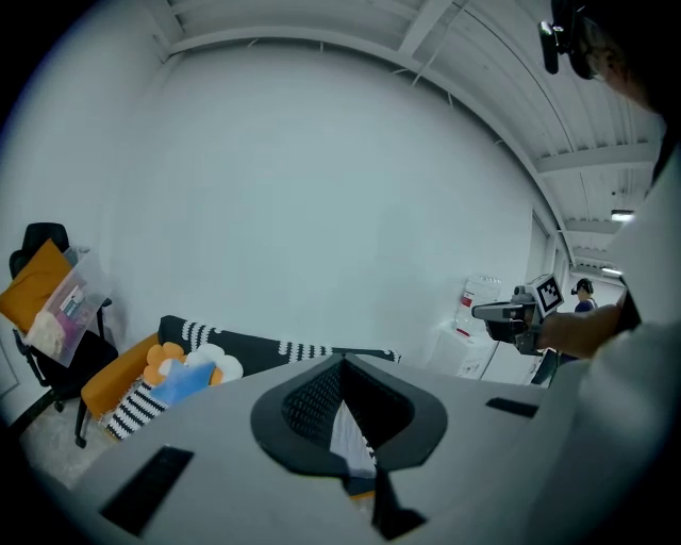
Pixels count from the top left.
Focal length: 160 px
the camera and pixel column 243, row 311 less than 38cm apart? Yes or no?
No.
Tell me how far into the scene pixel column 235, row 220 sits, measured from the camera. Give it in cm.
~76.0cm.
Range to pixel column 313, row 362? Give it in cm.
~9.5cm.
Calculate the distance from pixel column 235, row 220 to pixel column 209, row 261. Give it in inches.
~10.9in.
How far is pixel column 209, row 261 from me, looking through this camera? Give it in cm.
~76.0cm.
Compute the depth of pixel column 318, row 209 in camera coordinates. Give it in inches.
~32.4in.
